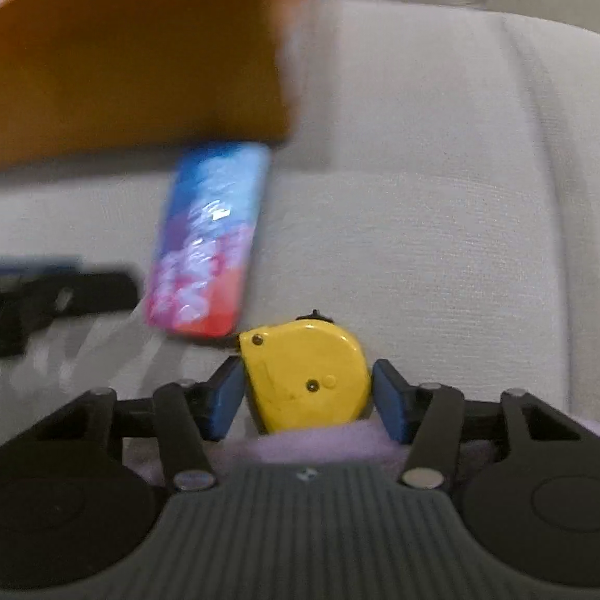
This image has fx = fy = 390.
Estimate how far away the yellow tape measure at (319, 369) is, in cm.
13.3
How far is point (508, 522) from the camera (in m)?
0.043
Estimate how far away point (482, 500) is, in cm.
4.9
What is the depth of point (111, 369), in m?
0.180
